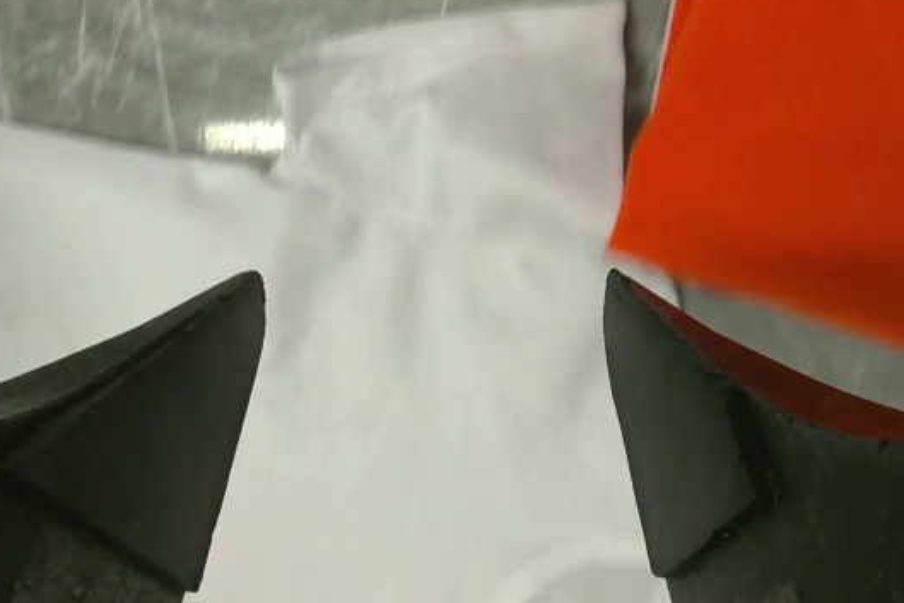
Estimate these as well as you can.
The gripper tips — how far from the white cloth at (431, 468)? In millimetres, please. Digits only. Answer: 208
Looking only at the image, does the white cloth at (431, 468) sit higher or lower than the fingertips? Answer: lower
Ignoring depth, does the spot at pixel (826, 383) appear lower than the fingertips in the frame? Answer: yes
